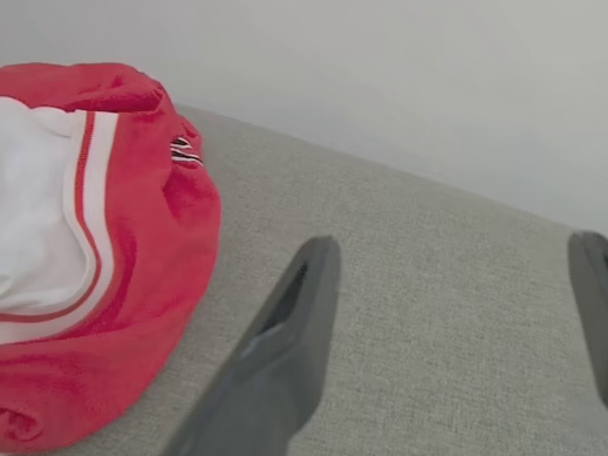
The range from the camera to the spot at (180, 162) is 0.324 meters.
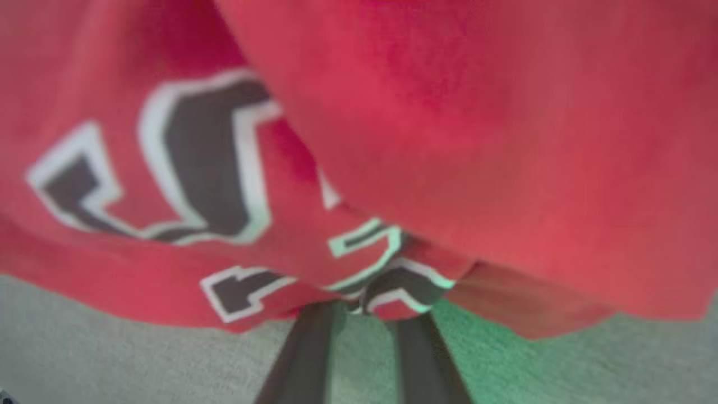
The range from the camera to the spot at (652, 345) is 0.094 meters.
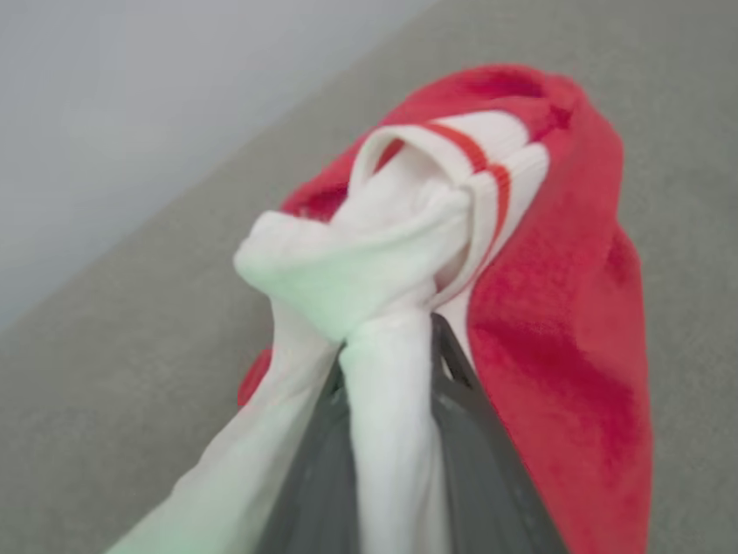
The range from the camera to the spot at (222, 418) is 0.278 meters.
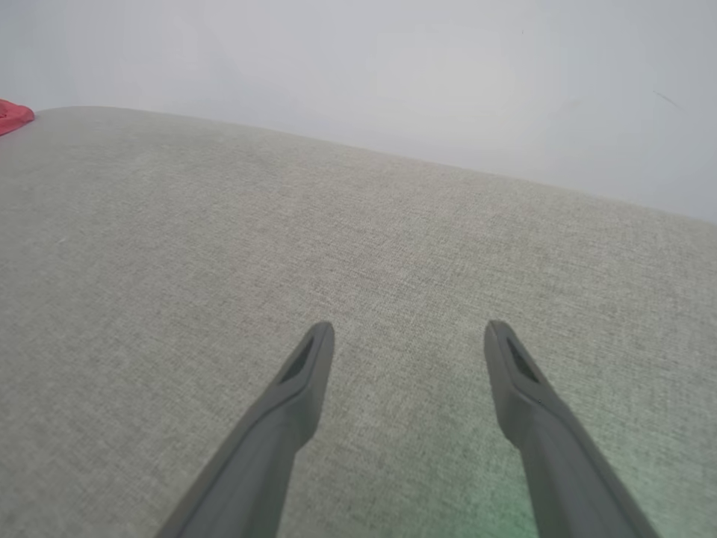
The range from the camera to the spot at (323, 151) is 0.321 meters.
